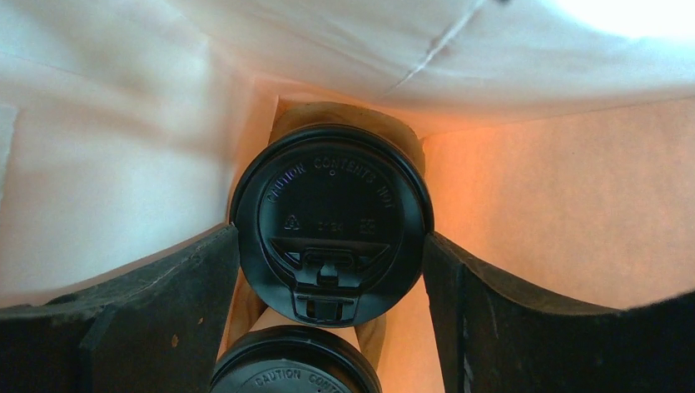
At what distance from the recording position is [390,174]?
13.5 centimetres

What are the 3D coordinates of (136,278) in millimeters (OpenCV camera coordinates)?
(-55, 21, 91)

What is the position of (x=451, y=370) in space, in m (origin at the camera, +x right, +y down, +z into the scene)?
(0.031, 0.051, 0.106)

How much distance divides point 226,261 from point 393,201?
0.066 m

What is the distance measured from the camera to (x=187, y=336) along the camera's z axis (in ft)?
0.328

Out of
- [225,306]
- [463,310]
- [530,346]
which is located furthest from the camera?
[225,306]

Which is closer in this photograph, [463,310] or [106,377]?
[106,377]

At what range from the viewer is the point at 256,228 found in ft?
0.470

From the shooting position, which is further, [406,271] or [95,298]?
[406,271]

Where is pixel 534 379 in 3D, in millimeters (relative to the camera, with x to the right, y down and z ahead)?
(33, 32, 62)

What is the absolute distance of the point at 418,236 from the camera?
140mm

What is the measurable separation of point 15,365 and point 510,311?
0.082 m

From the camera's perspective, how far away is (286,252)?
0.145 meters

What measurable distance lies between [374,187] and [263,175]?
0.142ft

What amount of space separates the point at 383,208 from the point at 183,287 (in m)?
0.075

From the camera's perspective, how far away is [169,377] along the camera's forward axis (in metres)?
0.090

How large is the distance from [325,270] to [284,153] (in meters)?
0.049

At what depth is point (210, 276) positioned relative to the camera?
0.116 meters

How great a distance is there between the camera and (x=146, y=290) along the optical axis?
82 millimetres

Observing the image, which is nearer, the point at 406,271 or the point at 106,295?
the point at 106,295

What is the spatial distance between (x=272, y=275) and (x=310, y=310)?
0.071ft

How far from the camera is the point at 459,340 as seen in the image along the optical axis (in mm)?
98

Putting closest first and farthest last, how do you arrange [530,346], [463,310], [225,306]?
[530,346] < [463,310] < [225,306]
